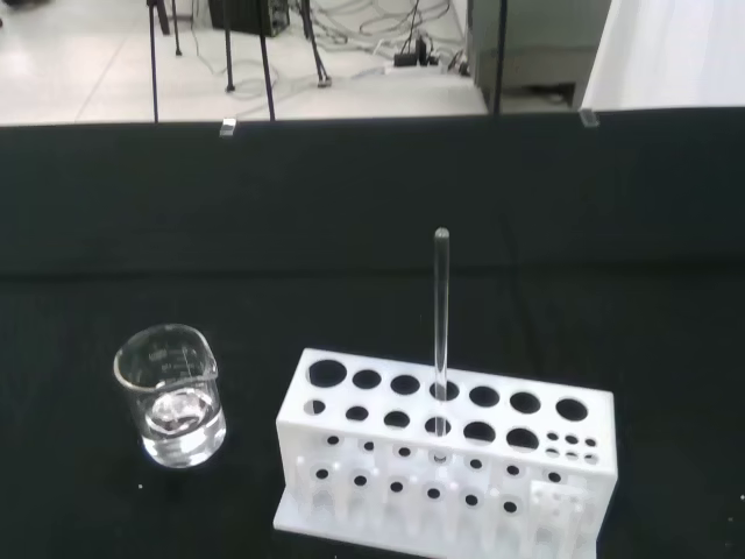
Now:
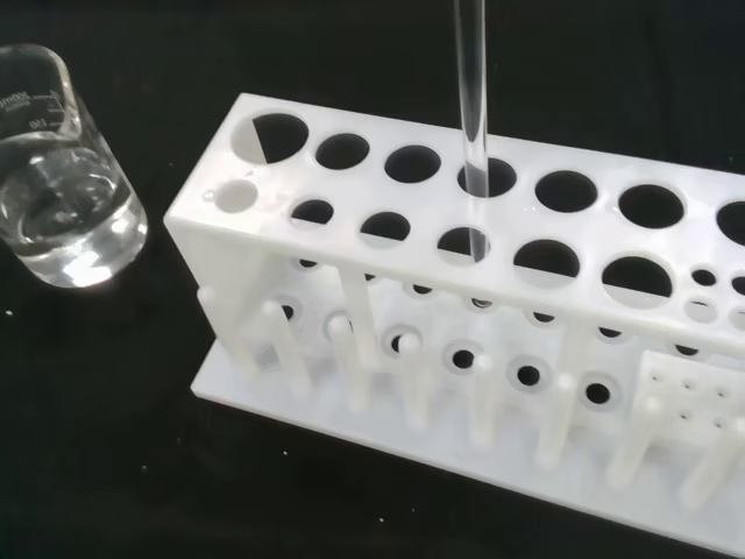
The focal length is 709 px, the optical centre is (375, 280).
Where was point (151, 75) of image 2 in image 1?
[208, 324]
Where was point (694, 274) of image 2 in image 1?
[548, 435]
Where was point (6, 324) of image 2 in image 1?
[138, 493]
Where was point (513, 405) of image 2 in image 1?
[466, 517]
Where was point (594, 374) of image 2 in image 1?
[507, 496]
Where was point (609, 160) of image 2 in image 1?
[503, 379]
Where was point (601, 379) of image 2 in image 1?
[511, 499]
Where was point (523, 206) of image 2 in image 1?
[464, 405]
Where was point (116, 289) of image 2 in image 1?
[209, 467]
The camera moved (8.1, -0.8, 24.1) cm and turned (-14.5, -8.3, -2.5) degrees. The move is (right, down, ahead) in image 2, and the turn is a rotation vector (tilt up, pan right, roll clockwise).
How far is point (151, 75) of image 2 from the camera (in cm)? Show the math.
In image 1: (208, 324)
Lens distortion: small
Without the rotation = (208, 324) rotated by (14.5, 8.3, 2.5) degrees = (314, 139)
Disparity in x = 314 - 151 = 163 px
Pixels from centre = 314 - 375 = -61 px
Depth = (focal length * move right - pixels from centre * move ahead) / disparity = (709 * 8.1 - (-61) * 24.1) / 163 = (5742.9 - (-1470.1)) / 163 = 7213 / 163 = 44.3 cm
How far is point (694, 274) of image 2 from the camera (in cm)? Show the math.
In image 1: (548, 435)
Lens distortion: small
Without the rotation = (548, 435) rotated by (14.5, 8.3, 2.5) degrees = (653, 266)
Disparity in x = 653 - 694 = -41 px
Pixels from centre = 653 - 375 = 278 px
Depth = (focal length * move right - pixels from centre * move ahead) / disparity = (709 * 8.1 - 278 * 24.1) / (-41) = (5742.9 - 6699.8) / (-41) = -956.9 / (-41) = 23.3 cm
